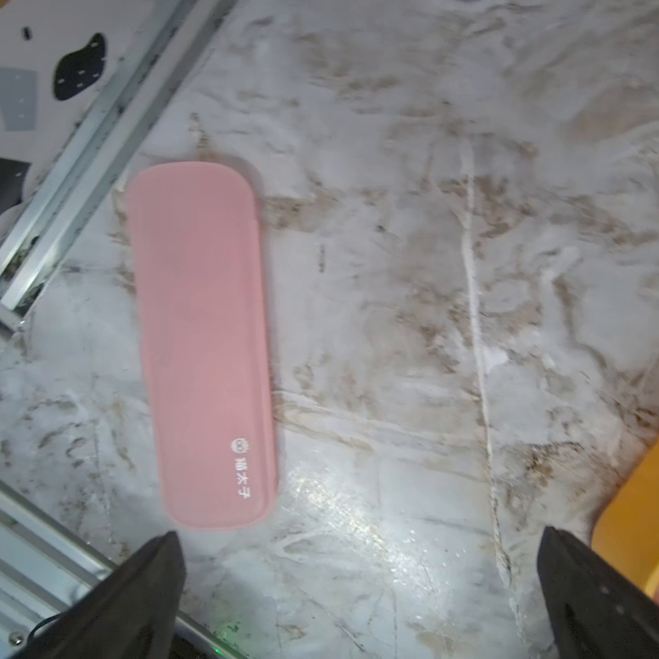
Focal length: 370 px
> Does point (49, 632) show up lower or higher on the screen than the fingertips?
lower
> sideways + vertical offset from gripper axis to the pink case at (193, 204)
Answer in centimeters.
10.0 to the left, then 5.8 up
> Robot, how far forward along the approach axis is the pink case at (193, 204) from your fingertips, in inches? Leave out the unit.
6.6
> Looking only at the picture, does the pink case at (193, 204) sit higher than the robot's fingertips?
yes
